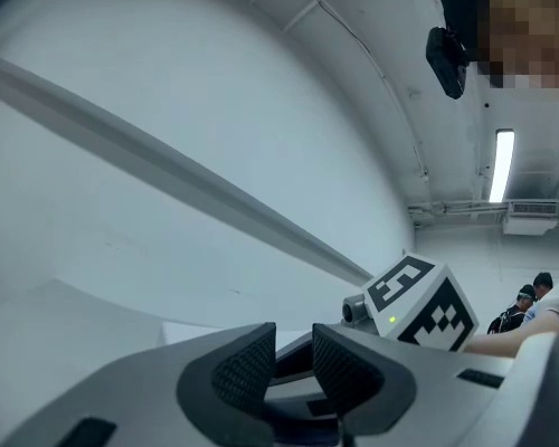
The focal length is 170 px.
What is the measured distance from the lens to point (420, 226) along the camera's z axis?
2892 millimetres

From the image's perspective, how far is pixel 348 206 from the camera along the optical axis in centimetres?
140.8

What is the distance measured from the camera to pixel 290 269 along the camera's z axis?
1.179 metres

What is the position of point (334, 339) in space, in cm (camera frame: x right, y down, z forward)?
(3.1, 6.7, 8.1)

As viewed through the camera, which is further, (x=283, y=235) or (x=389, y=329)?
(x=283, y=235)

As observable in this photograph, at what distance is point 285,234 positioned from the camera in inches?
46.41

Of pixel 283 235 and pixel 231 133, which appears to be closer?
pixel 231 133

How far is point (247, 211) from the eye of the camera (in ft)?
3.385

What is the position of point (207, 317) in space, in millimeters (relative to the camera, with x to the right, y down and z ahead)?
(-409, 508, 818)

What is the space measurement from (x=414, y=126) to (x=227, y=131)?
7.142 feet

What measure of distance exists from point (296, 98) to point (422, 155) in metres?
1.829

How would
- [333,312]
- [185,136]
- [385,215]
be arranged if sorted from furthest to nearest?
[385,215], [333,312], [185,136]

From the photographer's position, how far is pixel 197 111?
0.735 meters

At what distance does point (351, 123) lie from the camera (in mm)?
1597

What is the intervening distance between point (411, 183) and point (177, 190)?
2922mm

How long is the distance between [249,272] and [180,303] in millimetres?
426

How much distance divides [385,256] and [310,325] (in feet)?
4.333

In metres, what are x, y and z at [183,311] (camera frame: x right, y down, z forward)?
(-0.507, 0.439, 0.755)

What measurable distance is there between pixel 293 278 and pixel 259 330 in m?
1.151

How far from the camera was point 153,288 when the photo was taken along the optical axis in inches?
27.15

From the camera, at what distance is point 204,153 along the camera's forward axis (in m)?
0.750

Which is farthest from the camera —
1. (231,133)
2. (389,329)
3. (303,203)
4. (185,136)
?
(303,203)

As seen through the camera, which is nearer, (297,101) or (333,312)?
(297,101)
